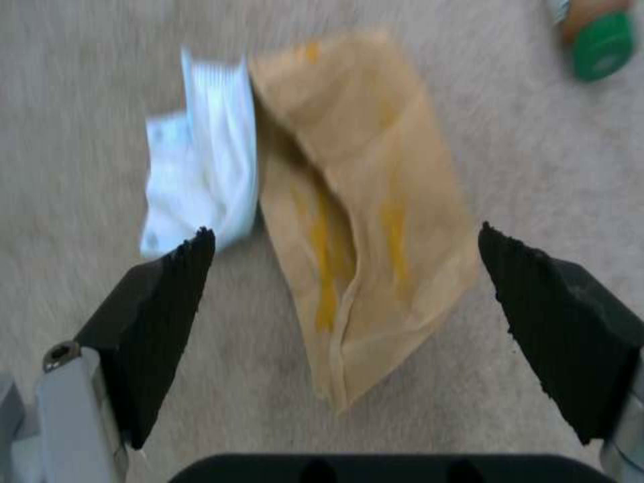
From where this photo was taken, how far away is the crumpled tissue near [201, 175] in millimetres? Return JSON. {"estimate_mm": 242}
Length of the straight line joining point [82, 76] and the crumpled tissue near [201, 175] in millimetres? Return JSON. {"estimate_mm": 142}
Along the viewing direction, how far away is point [591, 288] in millimetres? Return JSON. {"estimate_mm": 85}
Which is closer to the camera if you compare point [45, 323] and point [133, 103]? Return JSON. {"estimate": "point [45, 323]"}
